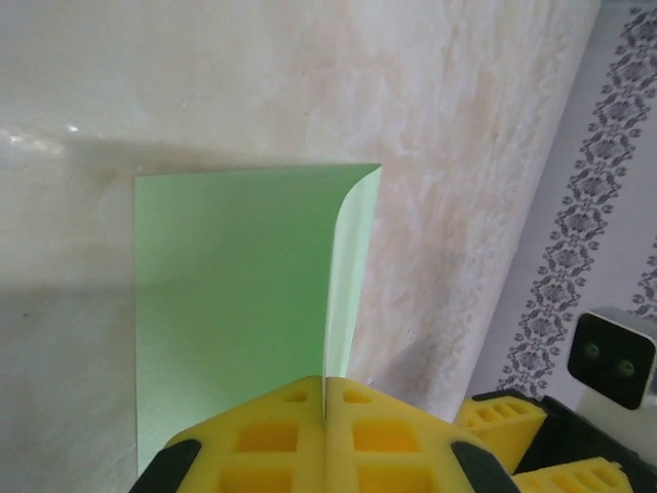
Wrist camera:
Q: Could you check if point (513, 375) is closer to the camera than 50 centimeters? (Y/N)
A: N
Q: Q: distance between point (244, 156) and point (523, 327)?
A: About 688 millimeters
